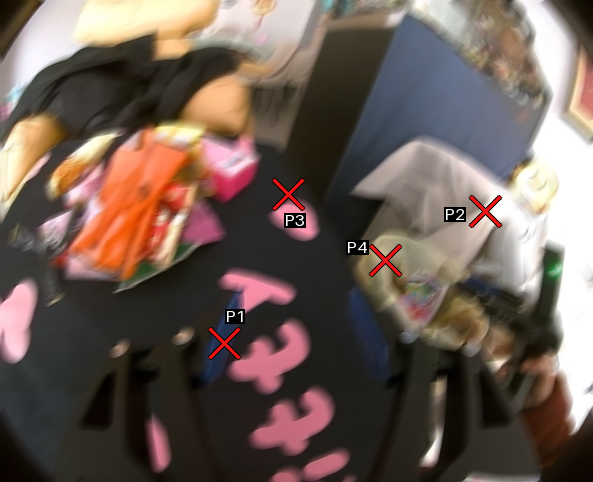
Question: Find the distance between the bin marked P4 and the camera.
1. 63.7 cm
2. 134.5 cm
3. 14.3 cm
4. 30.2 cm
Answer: 4

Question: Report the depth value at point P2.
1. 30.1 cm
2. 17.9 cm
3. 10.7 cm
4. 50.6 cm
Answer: 1

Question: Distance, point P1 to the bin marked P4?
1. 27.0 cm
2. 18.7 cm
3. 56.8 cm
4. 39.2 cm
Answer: 1

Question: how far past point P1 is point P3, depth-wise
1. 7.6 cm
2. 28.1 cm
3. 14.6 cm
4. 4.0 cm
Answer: 2

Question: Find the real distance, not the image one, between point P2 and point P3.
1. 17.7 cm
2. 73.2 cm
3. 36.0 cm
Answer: 3

